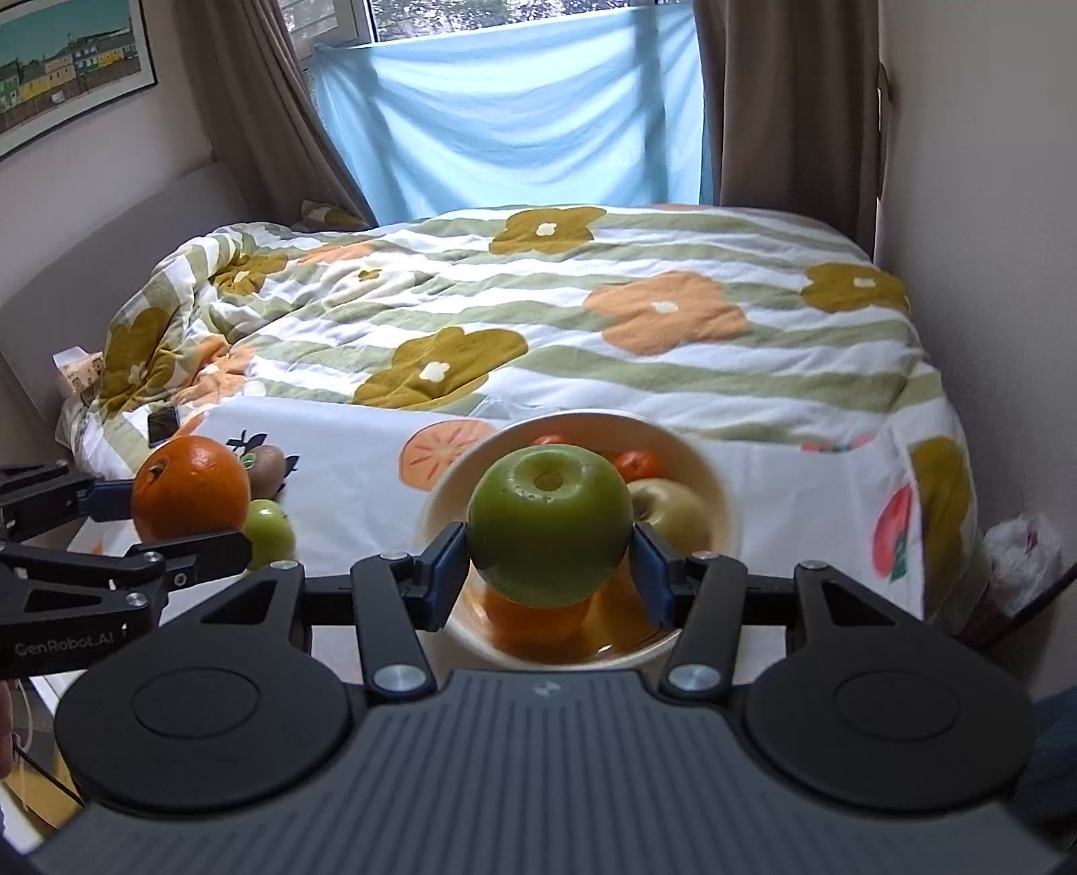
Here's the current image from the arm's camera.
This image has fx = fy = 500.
[request] Does the green apple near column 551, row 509 have a width below 7 cm?
[reply] Yes.
[request] Given that the green apple won't move, must the orange near column 192, row 487 go left or right to reach it?
[reply] right
